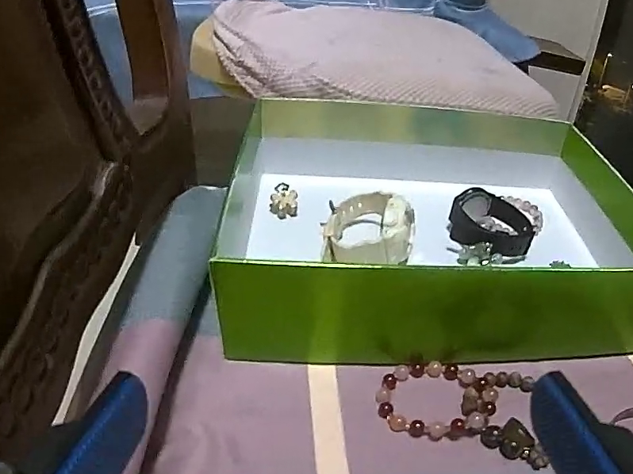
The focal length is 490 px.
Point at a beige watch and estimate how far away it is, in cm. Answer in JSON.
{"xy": [391, 219], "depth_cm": 31.1}
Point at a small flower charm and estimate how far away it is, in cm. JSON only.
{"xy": [285, 197], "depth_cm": 36.6}
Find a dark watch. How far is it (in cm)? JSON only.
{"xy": [475, 204], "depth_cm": 36.5}
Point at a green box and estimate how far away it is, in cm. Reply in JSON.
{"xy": [285, 304], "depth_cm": 23.4}
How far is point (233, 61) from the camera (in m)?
0.45
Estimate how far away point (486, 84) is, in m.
0.44
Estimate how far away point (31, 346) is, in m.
0.15
